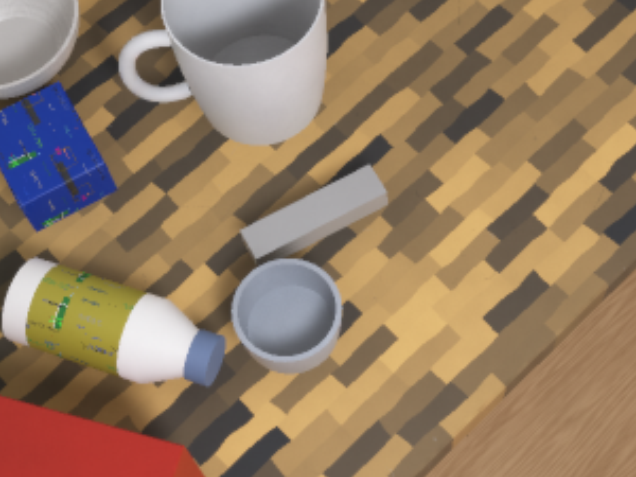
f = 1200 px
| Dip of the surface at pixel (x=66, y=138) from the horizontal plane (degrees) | 0 |
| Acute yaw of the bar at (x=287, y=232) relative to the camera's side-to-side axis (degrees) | 28 |
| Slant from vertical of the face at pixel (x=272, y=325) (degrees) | 90 |
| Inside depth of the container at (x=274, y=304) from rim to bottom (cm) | 2.7 |
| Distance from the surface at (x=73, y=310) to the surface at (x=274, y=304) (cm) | 11.8 |
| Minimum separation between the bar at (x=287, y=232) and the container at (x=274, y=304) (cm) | 1.1 |
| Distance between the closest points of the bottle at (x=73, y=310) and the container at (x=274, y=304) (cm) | 0.7 |
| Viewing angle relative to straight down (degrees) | 25 |
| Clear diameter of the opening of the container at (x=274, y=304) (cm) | 5.6 |
